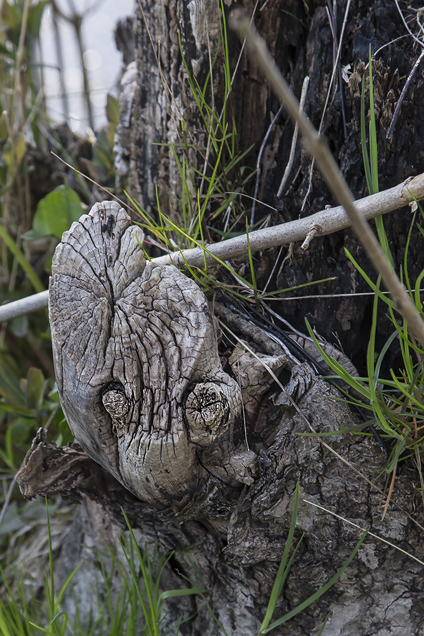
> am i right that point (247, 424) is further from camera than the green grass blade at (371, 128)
yes
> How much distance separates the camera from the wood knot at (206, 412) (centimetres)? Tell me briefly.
Depth: 30.6 centimetres.
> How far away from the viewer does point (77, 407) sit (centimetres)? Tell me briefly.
33.2 centimetres.
